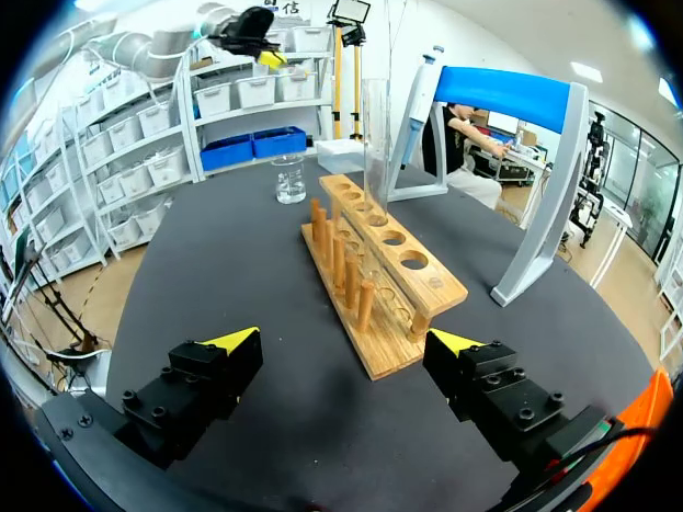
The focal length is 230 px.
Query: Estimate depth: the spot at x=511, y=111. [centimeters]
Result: 17.8 centimeters or so.
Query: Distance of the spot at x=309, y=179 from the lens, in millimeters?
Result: Maybe 539 millimeters.
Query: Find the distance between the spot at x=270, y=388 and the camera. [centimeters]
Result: It's 16.7 centimeters away.
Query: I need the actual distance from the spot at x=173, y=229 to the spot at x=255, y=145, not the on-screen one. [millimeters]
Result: Close to 1396 millimeters.
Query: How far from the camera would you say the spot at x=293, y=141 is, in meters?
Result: Around 1.600 meters.
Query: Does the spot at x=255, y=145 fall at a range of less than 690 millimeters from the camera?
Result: no
